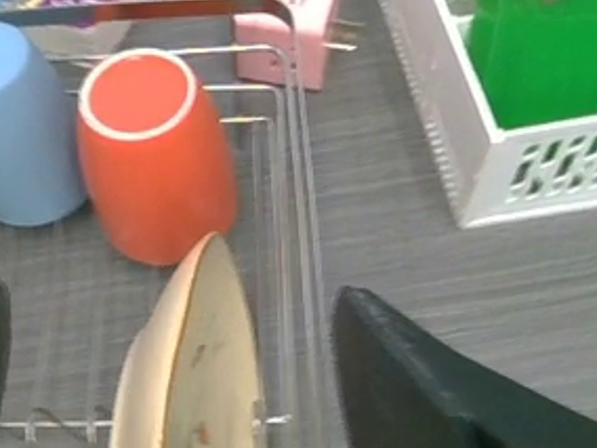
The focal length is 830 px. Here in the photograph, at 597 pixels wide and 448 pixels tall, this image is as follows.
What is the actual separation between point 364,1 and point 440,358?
1.718 ft

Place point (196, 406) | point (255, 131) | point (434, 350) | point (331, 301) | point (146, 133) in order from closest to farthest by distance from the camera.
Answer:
point (434, 350)
point (196, 406)
point (146, 133)
point (331, 301)
point (255, 131)

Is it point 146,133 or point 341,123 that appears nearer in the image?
point 146,133

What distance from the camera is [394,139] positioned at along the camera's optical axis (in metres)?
0.537

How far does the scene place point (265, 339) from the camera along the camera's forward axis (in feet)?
1.527

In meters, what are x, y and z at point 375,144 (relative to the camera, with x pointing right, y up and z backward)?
(0.047, 0.051, -0.535)

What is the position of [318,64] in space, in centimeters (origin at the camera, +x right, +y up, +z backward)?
(1.2, 10.2, -53.2)

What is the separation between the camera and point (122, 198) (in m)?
0.407

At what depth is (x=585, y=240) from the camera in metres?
0.501

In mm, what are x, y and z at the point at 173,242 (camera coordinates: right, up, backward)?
(-68, -10, -439)

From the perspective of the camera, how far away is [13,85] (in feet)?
1.291

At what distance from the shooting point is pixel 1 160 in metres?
0.421

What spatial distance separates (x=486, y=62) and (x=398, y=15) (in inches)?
4.25

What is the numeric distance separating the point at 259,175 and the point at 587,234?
0.639 feet

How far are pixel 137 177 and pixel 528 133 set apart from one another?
19.7cm

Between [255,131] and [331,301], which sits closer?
[331,301]

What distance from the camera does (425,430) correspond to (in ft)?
0.316

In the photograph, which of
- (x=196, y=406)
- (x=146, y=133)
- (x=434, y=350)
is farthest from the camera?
(x=146, y=133)

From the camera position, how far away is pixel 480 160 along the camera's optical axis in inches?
17.76

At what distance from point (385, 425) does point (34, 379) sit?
37.5 centimetres

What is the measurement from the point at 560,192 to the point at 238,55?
214 millimetres

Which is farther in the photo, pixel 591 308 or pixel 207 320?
pixel 591 308

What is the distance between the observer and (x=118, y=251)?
1.610ft
